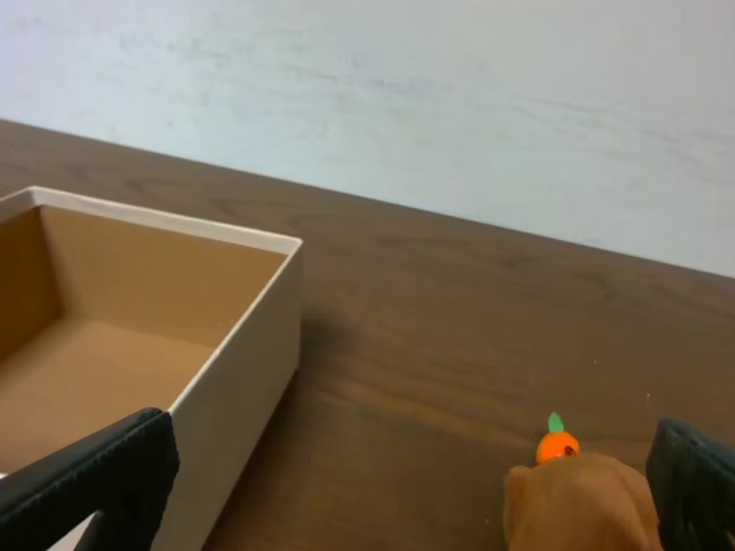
Need depth of the point at (633, 426) from the camera.

Its depth is about 13.3in.

What is the depth value of the point at (20, 120)?

I'd say 28.8in.

How far is the point at (721, 354) to the point at (225, 147)?

Around 23.6in, point to point.

How far is the point at (42, 43) from the point at (633, 426)?

Approximately 31.3in.

Which one is closer to the lens, the point at (225, 147) or the point at (721, 354), in this image?

Pretty sure it's the point at (721, 354).

